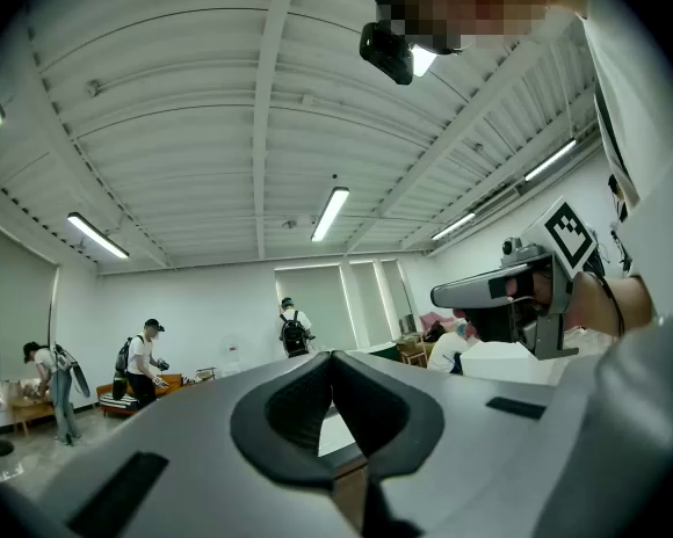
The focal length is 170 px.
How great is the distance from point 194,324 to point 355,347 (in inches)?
126.80

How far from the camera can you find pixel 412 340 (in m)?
3.06

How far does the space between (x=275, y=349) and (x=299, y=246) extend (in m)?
2.06

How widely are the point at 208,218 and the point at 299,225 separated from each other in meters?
1.37

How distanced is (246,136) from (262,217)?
1050mm

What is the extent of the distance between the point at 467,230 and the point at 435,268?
165.4 cm

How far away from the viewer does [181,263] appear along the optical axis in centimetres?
252.8

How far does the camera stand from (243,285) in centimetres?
305.3

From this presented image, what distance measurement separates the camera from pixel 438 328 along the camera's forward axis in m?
2.95

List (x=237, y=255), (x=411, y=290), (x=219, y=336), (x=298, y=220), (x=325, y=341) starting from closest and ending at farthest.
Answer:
(x=298, y=220)
(x=219, y=336)
(x=237, y=255)
(x=325, y=341)
(x=411, y=290)

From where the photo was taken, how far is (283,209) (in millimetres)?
2267

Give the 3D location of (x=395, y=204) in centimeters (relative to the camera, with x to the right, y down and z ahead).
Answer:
(87.9, -95.9, 247.7)

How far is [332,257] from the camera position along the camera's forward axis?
4.08 metres

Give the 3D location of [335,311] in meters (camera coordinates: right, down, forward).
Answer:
(-0.008, 0.916, 3.714)

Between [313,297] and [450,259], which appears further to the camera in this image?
[450,259]

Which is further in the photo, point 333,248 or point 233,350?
point 333,248

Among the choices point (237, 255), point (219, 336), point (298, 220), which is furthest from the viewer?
point (237, 255)

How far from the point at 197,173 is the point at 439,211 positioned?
13.296ft

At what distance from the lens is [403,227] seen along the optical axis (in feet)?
12.18

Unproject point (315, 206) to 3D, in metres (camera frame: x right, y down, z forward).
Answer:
(-0.299, -0.886, 2.398)

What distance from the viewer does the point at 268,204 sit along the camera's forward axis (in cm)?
209.3

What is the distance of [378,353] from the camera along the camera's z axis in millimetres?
3008
